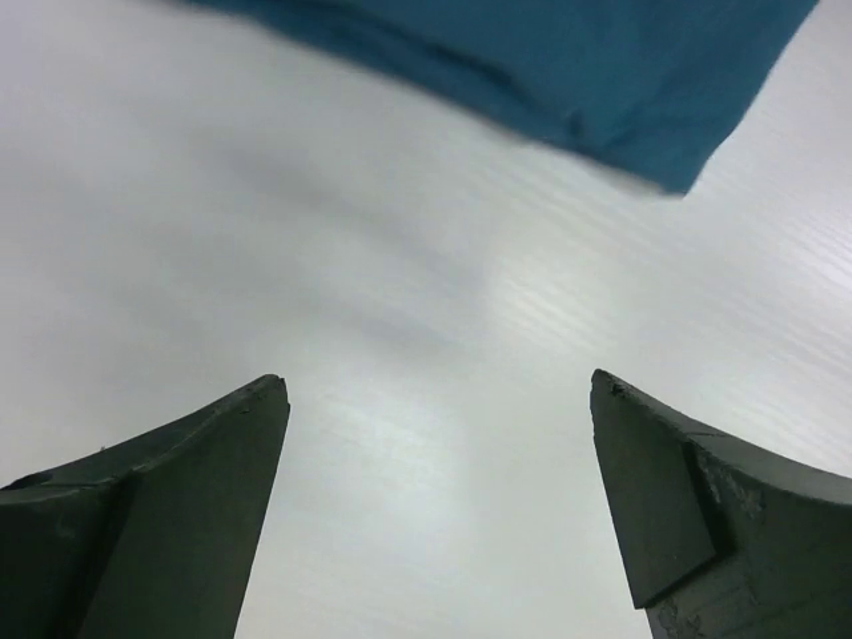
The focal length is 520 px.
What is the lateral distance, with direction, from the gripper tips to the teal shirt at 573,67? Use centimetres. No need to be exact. The lateral offset of the teal shirt at 573,67 from the gripper fingertips is 5 cm to the right.
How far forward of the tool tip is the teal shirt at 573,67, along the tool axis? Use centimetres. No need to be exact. Looking down the gripper's axis, the fingertips are behind the teal shirt at 573,67 by 11 cm.
